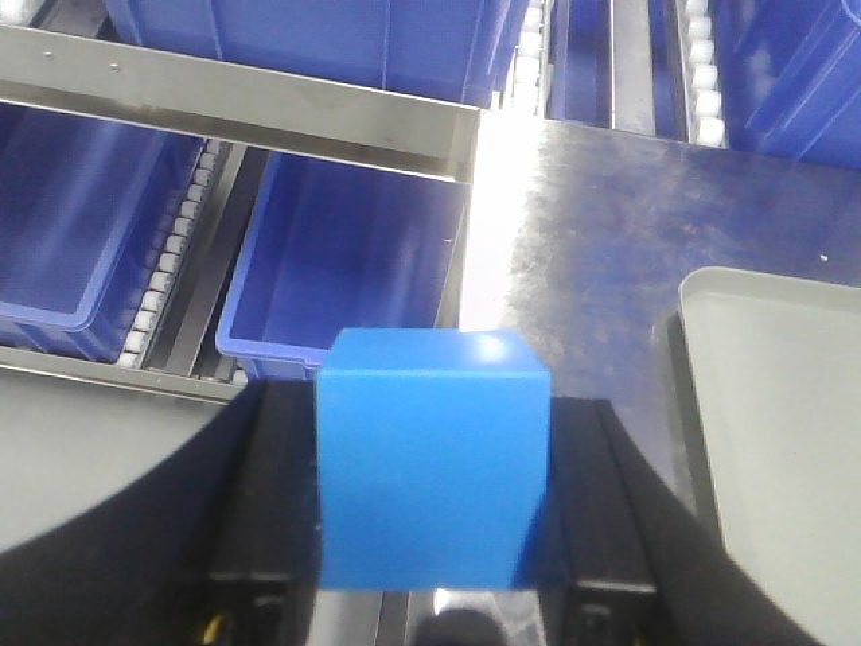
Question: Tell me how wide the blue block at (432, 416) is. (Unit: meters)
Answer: 0.033

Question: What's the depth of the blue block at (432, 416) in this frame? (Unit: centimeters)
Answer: 9.3

